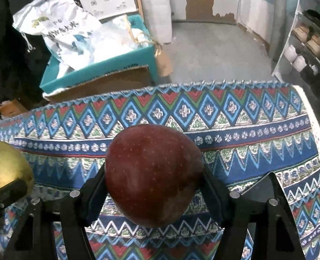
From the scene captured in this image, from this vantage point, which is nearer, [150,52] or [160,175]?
[160,175]

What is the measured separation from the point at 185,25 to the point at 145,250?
4.991 feet

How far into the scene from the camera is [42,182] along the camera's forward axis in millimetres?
166

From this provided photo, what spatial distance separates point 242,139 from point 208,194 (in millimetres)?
134

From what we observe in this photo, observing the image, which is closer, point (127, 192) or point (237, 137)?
point (127, 192)

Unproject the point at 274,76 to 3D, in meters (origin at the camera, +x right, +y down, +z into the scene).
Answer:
(0.803, -0.368, 0.727)

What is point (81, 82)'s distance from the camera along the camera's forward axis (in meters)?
0.34

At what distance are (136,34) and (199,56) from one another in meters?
0.69

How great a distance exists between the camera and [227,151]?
0.18 metres

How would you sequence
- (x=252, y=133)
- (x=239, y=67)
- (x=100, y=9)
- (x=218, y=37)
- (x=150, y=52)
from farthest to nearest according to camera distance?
(x=218, y=37)
(x=239, y=67)
(x=100, y=9)
(x=150, y=52)
(x=252, y=133)

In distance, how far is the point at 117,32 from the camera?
30.9 centimetres

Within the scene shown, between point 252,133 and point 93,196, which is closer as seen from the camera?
point 93,196

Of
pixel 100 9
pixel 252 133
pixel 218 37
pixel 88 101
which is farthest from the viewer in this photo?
pixel 218 37

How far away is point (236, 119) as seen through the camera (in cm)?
18.7

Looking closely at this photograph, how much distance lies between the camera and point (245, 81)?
20.6 cm

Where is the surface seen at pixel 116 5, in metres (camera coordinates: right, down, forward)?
(-0.162, -0.481, 0.391)

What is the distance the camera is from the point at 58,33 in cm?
27.4

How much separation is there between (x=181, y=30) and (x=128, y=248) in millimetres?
1383

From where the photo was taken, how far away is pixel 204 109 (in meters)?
0.19

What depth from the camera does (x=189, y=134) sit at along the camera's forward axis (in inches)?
7.44

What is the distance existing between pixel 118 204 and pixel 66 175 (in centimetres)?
15.1

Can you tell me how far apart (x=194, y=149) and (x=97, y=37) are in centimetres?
39.7

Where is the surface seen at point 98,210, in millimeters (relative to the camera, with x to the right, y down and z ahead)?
(-38, 51, 75)
